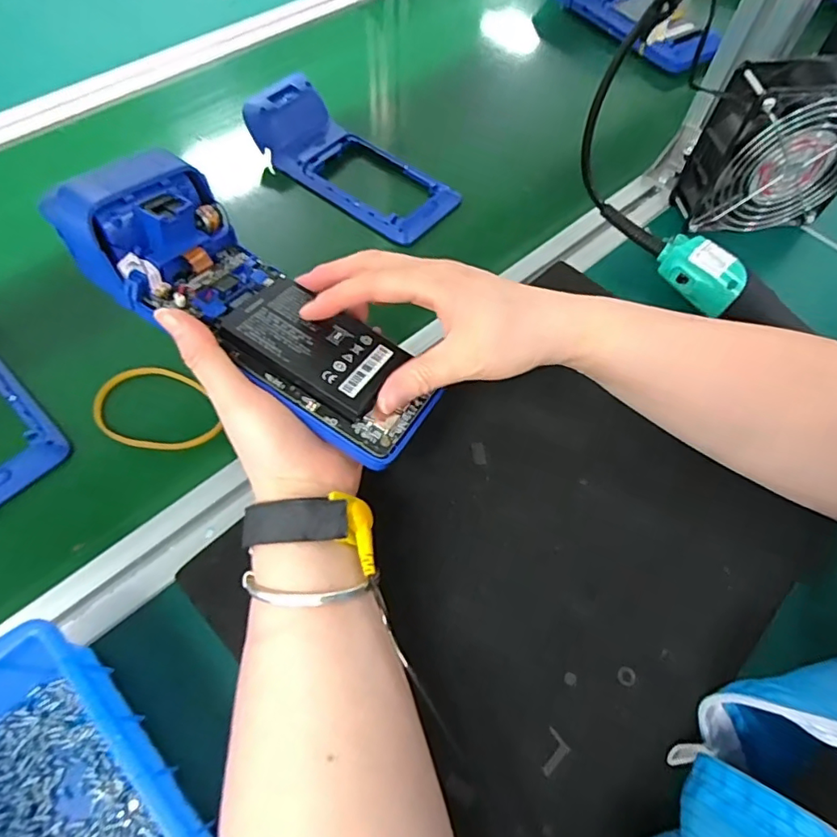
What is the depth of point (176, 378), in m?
0.36
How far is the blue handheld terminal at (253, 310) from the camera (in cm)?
29.9
